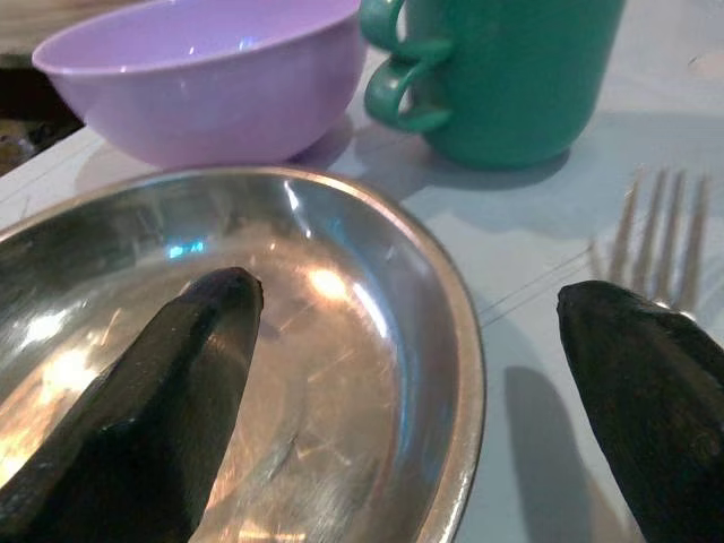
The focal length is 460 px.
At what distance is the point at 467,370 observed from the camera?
0.315 ft

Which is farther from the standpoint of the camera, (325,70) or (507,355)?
(325,70)

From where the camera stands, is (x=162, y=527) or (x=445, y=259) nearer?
(x=162, y=527)

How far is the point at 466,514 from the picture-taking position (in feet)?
0.33

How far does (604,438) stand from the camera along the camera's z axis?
8.3 centimetres

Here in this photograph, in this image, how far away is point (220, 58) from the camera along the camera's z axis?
15.2 cm

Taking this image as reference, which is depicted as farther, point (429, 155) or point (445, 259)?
point (429, 155)

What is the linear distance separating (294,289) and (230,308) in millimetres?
75

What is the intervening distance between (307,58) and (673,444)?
160 millimetres

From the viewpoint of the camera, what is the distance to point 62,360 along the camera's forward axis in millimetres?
148

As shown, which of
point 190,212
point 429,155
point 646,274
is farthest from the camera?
point 429,155

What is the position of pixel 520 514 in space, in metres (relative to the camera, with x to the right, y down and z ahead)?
(0.034, 0.054, 0.098)

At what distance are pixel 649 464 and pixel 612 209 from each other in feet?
0.41

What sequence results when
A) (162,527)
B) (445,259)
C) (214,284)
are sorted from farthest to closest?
(445,259), (214,284), (162,527)

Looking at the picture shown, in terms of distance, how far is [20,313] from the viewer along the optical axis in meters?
0.15

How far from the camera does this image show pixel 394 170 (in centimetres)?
20.6

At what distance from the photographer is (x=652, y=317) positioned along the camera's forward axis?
0.248 ft

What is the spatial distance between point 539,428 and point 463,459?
0.04 meters

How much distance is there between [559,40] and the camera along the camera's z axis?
15.4cm

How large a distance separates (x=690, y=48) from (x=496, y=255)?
0.23 m

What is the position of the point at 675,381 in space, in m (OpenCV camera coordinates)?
(0.043, 0.016, 0.064)

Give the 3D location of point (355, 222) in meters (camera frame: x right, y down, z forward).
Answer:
(-0.002, -0.013, 0.147)

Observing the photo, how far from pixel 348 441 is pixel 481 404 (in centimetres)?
4.2
